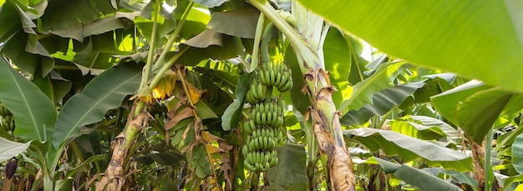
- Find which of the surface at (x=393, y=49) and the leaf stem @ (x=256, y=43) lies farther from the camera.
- the leaf stem @ (x=256, y=43)
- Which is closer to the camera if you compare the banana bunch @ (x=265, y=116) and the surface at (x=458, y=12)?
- the surface at (x=458, y=12)
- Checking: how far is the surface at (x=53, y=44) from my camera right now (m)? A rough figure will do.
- ~6.35 m
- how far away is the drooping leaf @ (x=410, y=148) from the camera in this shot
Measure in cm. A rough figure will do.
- ~474 cm
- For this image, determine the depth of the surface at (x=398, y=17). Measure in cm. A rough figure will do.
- ~230 cm
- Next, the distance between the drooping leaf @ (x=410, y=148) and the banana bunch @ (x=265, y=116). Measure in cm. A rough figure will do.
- ~133 cm
